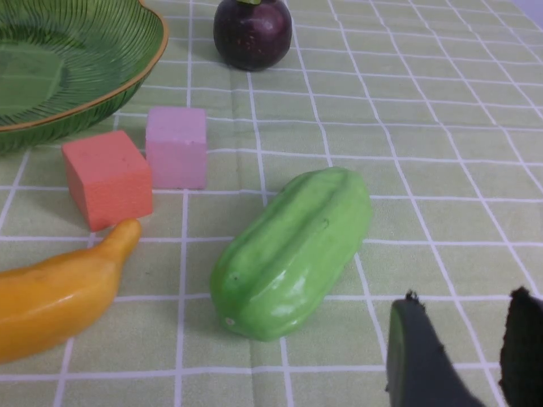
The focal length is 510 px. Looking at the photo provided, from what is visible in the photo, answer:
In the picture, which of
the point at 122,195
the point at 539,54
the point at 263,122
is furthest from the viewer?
the point at 539,54

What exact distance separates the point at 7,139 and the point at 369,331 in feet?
0.731

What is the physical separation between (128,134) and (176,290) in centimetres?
14.0

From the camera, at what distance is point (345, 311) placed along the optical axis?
0.861 ft

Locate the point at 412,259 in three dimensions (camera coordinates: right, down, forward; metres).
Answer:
(0.081, 0.032, 0.296)

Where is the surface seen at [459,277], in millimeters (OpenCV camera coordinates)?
(105, 42, 289)

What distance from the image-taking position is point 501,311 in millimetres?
276

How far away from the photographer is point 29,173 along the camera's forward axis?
0.310m

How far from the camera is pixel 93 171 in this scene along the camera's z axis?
26.4 cm

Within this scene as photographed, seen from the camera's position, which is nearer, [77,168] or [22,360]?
[22,360]

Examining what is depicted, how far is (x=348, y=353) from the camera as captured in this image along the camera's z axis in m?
0.245

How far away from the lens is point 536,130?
0.413 meters

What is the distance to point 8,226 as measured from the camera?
27.8 cm

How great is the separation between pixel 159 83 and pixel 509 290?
0.935 ft

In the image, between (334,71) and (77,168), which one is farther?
(334,71)

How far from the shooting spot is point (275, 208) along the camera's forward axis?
251 millimetres

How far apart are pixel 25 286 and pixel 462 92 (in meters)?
0.377

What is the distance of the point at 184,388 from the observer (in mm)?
222

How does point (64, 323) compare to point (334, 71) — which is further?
point (334, 71)

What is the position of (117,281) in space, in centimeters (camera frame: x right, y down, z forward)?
(-7.2, 3.6, 23.9)

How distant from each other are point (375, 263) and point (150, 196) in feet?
0.432

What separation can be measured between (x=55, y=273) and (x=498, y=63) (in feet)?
1.456

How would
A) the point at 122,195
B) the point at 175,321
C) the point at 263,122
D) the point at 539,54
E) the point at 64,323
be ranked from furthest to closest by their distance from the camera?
the point at 539,54 > the point at 263,122 > the point at 122,195 > the point at 175,321 > the point at 64,323
